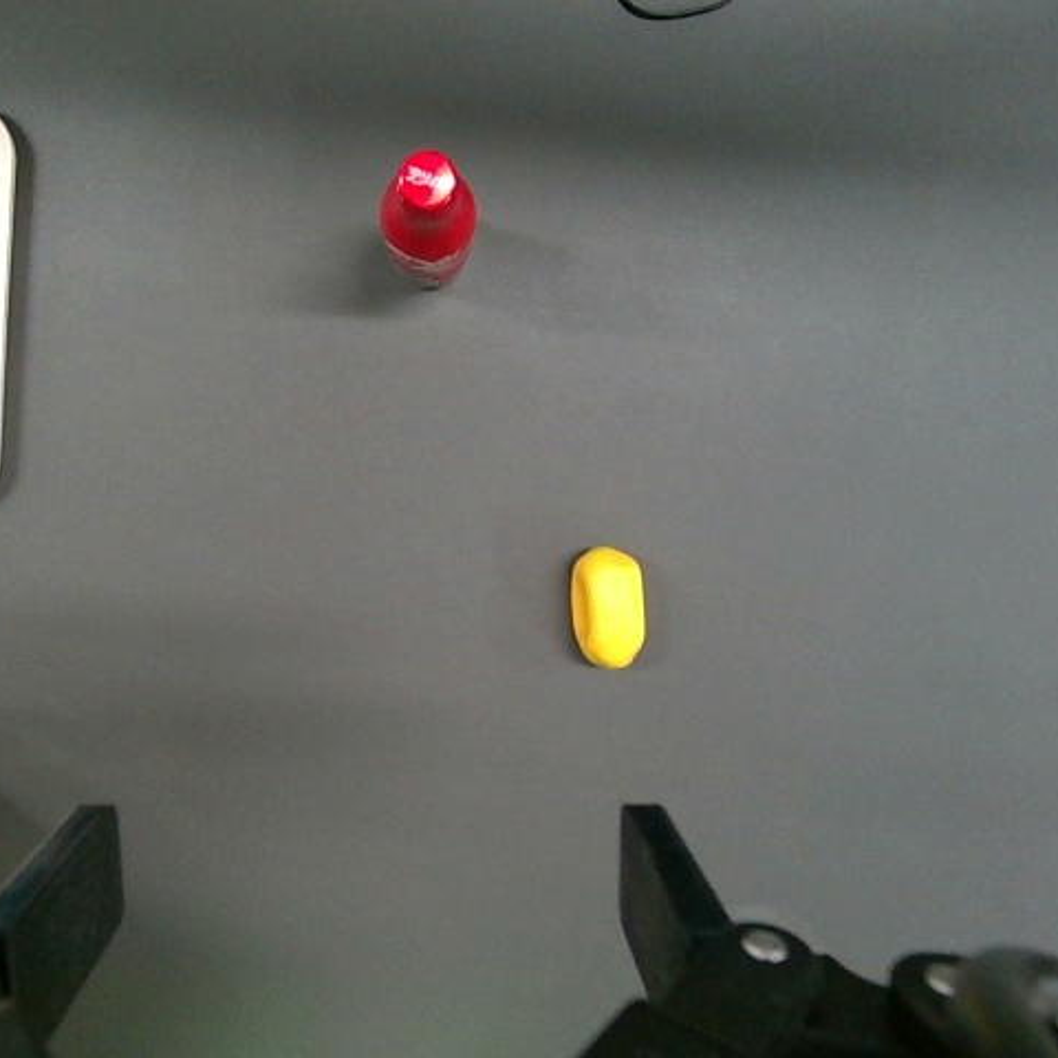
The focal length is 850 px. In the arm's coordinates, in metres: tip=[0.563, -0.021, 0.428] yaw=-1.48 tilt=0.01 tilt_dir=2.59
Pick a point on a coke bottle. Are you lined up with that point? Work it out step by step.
Coke bottle: at (428, 217)
Going straight down, the gripper lands at: (408, 518)
Offset right in the picture ≈ 0.017 m
Offset up in the picture ≈ 0.162 m
Picture right, in the arm's axes = (cos(yaw), sin(yaw)) = (cos(-1.48), sin(-1.48)) = (0.091, -0.996)
Picture up, in the arm's axes = (-sin(yaw), cos(yaw)) = (0.996, 0.091)
Move = offset right * picture right + offset up * picture up = 0.017 * (0.091, -0.996) + 0.162 * (0.996, 0.091) = (0.163, -0.002) m
Target = tip + move = (0.563, -0.021) + (0.163, -0.002) = (0.726, -0.023) m
Length of the move = sqrt(0.163^2 + (-0.002)^2) = 0.163 m
Lined up (within 0.02 m)? 0.163 >= 0.02, so no
